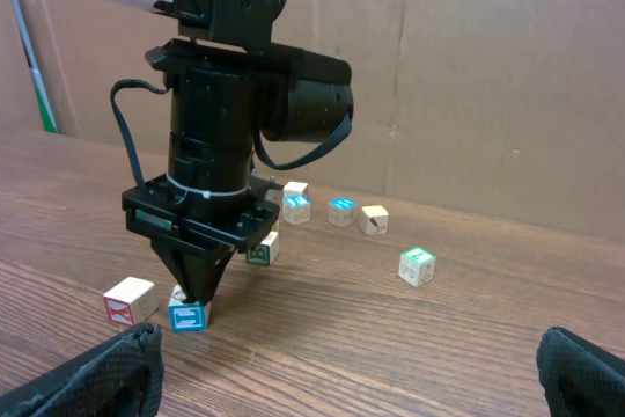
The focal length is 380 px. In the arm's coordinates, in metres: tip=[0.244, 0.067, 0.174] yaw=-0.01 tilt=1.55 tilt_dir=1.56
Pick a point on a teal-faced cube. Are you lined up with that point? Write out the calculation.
Teal-faced cube: at (265, 254)
Going straight down, the gripper lands: below the picture
Offset right in the picture ≈ -0.099 m
Offset up in the picture ≈ 0.300 m
Picture right, in the arm's axes = (cos(yaw), sin(yaw)) = (cos(-0.01), sin(-0.01)) = (1.000, -0.010)
Picture up, in the arm's axes = (-sin(yaw), cos(yaw)) = (0.010, 1.000)
Move = offset right × picture right + offset up × picture up = -0.099 × (1.000, -0.010) + 0.300 × (0.010, 1.000) = (-0.096, 0.301) m
New position = tip + move = (0.244, 0.067) + (-0.096, 0.301) = (0.148, 0.368) m
Length of the move = √((-0.096)² + 0.301²) = 0.316 m
Lined up (within 0.02 m)? 0.316 ≥ 0.02, so no
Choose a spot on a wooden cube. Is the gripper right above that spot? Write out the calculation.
Wooden cube: at (343, 206)
Going straight down, the gripper lands: below the picture
Offset right in the picture ≈ -0.014 m
Offset up in the picture ≈ 0.411 m
Picture right, in the arm's axes = (cos(yaw), sin(yaw)) = (cos(-0.01), sin(-0.01)) = (1.000, -0.010)
Picture up, in the arm's axes = (-sin(yaw), cos(yaw)) = (0.010, 1.000)
Move = offset right × picture right + offset up × picture up = -0.014 × (1.000, -0.010) + 0.411 × (0.010, 1.000) = (-0.010, 0.411) m
New position = tip + move = (0.244, 0.067) + (-0.010, 0.411) = (0.234, 0.478) m
Length of the move = √((-0.010)² + 0.411²) = 0.411 m
Lined up (within 0.02 m)? 0.411 ≥ 0.02, so no
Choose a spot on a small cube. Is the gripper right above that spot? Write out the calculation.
Small cube: at (132, 301)
Going straight down, the gripper lands: below the picture
Offset right in the picture ≈ -0.192 m
Offset up in the picture ≈ 0.190 m
Picture right, in the arm's axes = (cos(yaw), sin(yaw)) = (cos(-0.01), sin(-0.01)) = (1.000, -0.010)
Picture up, in the arm's axes = (-sin(yaw), cos(yaw)) = (0.010, 1.000)
Move = offset right × picture right + offset up × picture up = -0.192 × (1.000, -0.010) + 0.190 × (0.010, 1.000) = (-0.190, 0.192) m
New position = tip + move = (0.244, 0.067) + (-0.190, 0.192) = (0.054, 0.259) m
Length of the move = √((-0.190)² + 0.192²) = 0.270 m
Lined up (within 0.02 m)? 0.270 ≥ 0.02, so no
